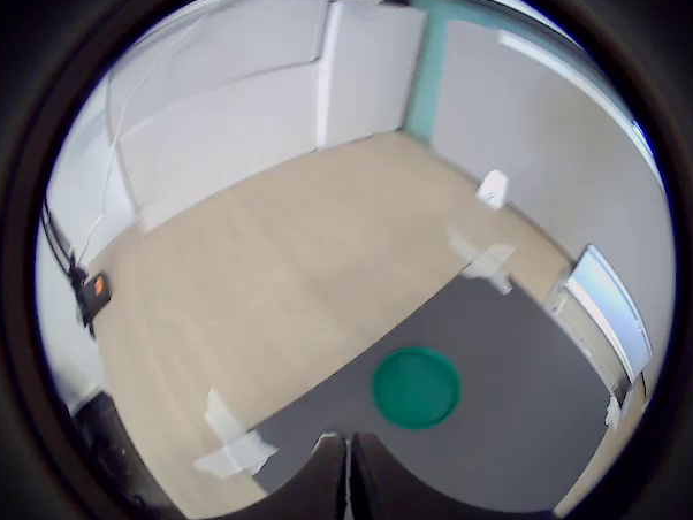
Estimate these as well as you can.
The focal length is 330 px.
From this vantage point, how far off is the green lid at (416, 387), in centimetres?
Roughly 28.3 centimeters from the viewpoint.
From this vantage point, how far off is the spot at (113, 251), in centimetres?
Roughly 37.5 centimeters from the viewpoint.
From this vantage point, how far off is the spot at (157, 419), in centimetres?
Roughly 23.1 centimeters from the viewpoint.
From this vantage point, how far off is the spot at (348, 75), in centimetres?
Roughly 43.1 centimeters from the viewpoint.
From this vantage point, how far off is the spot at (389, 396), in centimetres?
Roughly 27.7 centimeters from the viewpoint.
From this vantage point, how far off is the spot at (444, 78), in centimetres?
Roughly 41.4 centimeters from the viewpoint.
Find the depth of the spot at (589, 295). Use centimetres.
It's roughly 35.7 centimeters from the lens.
